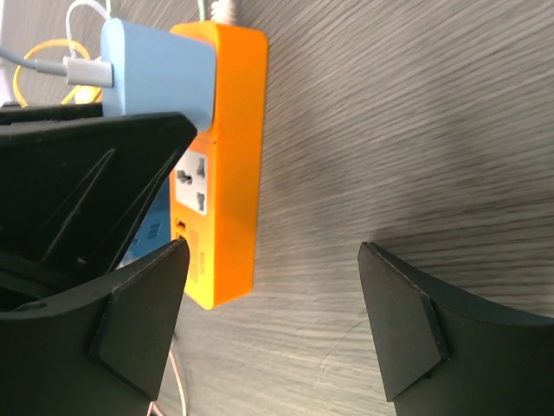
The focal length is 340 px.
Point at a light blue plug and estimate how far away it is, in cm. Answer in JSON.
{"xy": [164, 69], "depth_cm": 13.9}
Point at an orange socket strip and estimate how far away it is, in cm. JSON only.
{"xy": [214, 181], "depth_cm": 17.4}
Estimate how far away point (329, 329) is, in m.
0.18
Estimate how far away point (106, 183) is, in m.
0.13
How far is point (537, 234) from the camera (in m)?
0.11
